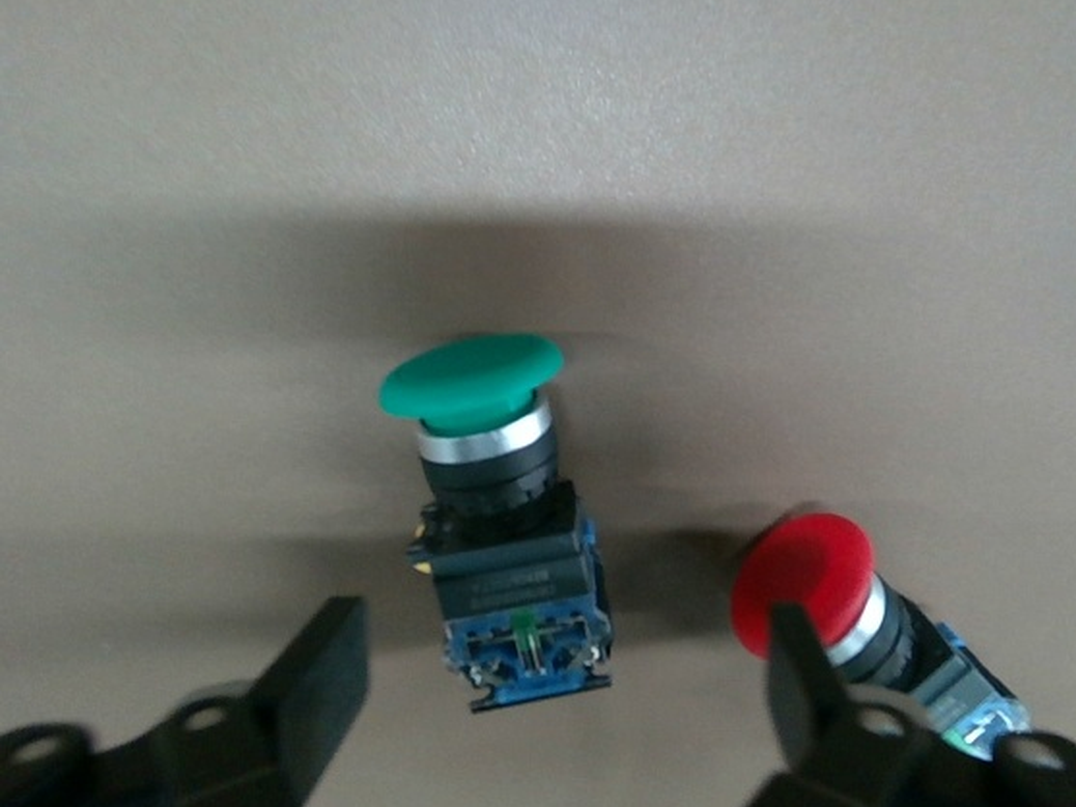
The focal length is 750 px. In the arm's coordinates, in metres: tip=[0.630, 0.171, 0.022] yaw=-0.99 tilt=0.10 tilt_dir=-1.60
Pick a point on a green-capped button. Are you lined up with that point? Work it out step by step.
Green-capped button: at (466, 389)
Going straight down, the gripper lands at: (573, 626)
Gap right in the picture ~ -0.020 m
Gap up in the picture ~ 0.053 m
Picture right, in the arm's axes = (cos(yaw), sin(yaw)) = (cos(-0.99), sin(-0.99)) = (0.549, -0.836)
Picture up, in the arm's axes = (-sin(yaw), cos(yaw)) = (0.836, 0.549)
Move = gap right * picture right + gap up * picture up = -0.020 * (0.549, -0.836) + 0.053 * (0.836, 0.549) = (0.033, 0.046) m
Target = tip + move = (0.630, 0.171) + (0.033, 0.046) = (0.663, 0.217) m
Distance to move = sqrt(0.033**2 + 0.046**2) = 0.057 m
Lined up (within 0.02 m)? 0.057 >= 0.02, so no
